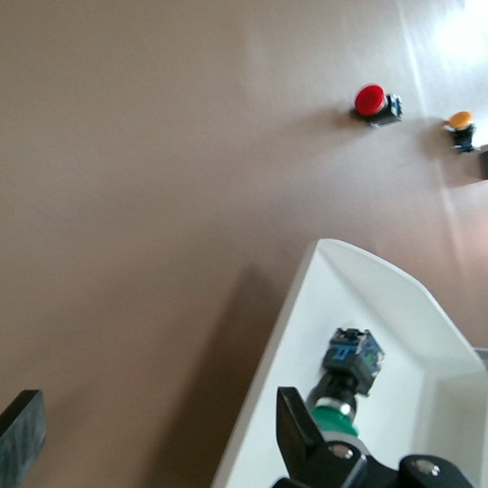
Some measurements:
1. Does the red-capped button @ [370, 99] fit in 9 cm of space side to side?
yep
2. Next: the orange-yellow-capped button @ [461, 121] or the red-capped button @ [370, 99], which is closer to the camera? Reply in plain English.
The closer one is the red-capped button.
